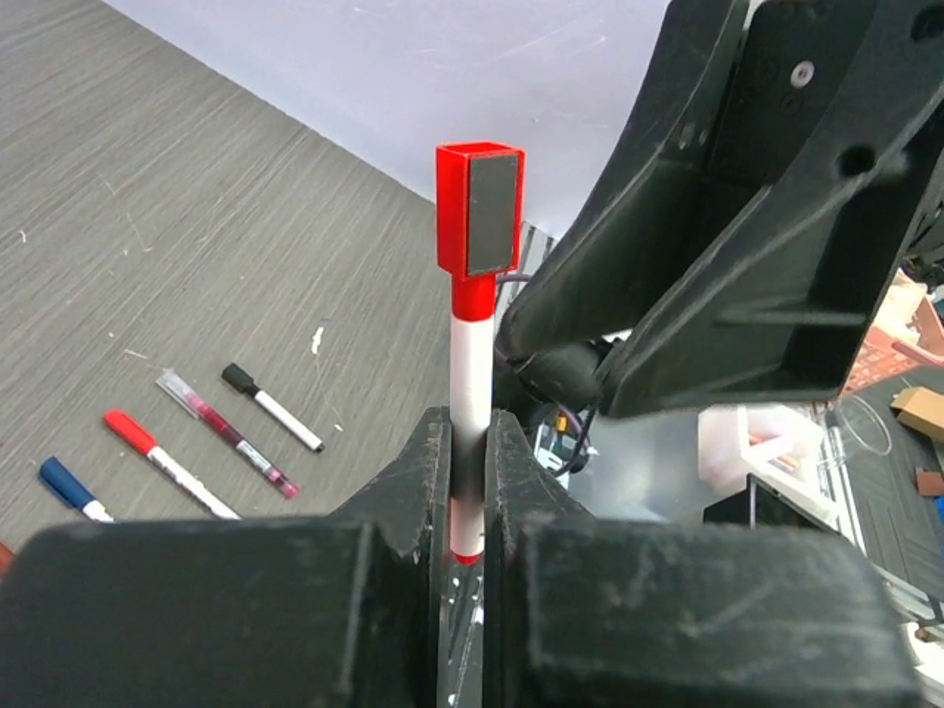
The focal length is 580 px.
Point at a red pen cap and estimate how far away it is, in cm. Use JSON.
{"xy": [480, 176], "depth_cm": 10.1}
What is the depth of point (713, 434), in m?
0.692
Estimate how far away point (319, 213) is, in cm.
63.6
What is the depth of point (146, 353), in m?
0.461
